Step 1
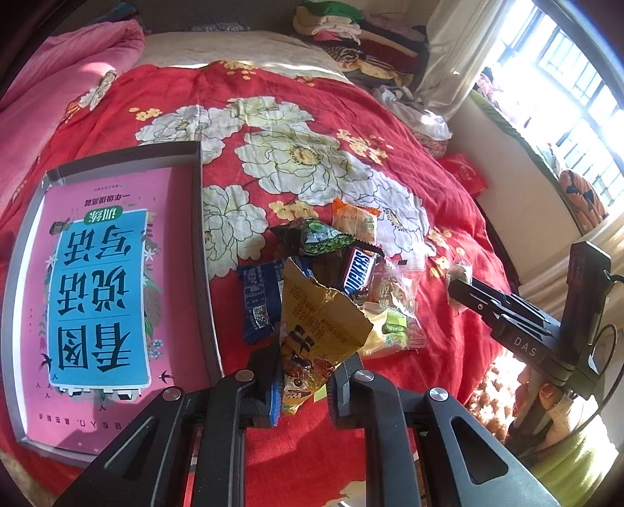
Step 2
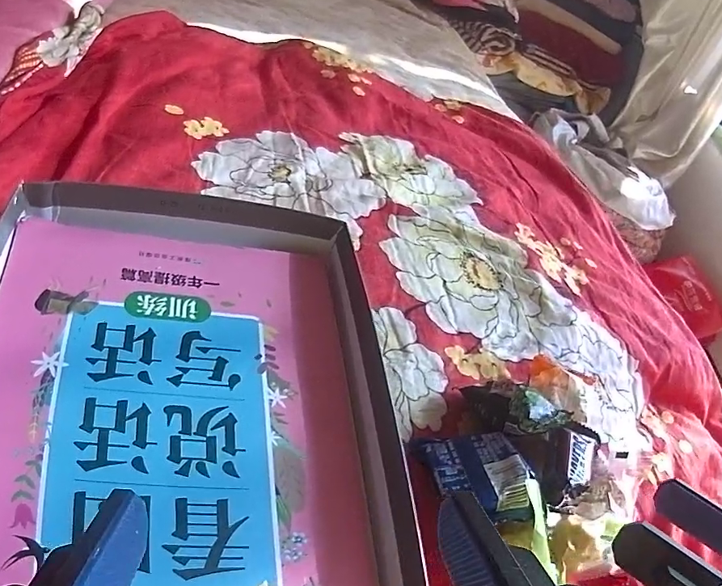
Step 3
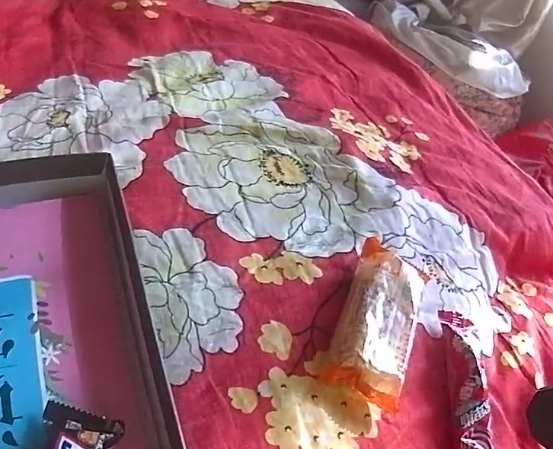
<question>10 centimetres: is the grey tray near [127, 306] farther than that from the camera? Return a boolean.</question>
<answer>True</answer>
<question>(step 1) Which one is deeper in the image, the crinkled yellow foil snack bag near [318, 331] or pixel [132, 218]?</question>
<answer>Farther: pixel [132, 218]</answer>
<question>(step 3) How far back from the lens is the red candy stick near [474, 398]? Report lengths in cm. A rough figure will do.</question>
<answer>Depth: 26 centimetres.</answer>
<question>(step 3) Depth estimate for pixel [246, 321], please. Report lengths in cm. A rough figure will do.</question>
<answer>Roughly 27 centimetres.</answer>
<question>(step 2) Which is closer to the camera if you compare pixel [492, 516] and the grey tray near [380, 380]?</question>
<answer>The nearer one is pixel [492, 516].</answer>
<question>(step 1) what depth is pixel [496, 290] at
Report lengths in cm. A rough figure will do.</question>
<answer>Roughly 19 centimetres from the viewpoint.</answer>
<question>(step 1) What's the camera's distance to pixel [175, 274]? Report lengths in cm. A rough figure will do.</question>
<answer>Roughly 18 centimetres from the viewpoint.</answer>
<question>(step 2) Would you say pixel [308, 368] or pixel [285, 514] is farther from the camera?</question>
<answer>Pixel [308, 368] is the farther one.</answer>
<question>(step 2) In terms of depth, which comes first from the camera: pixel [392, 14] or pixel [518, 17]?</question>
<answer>Pixel [392, 14], by the look of it.</answer>
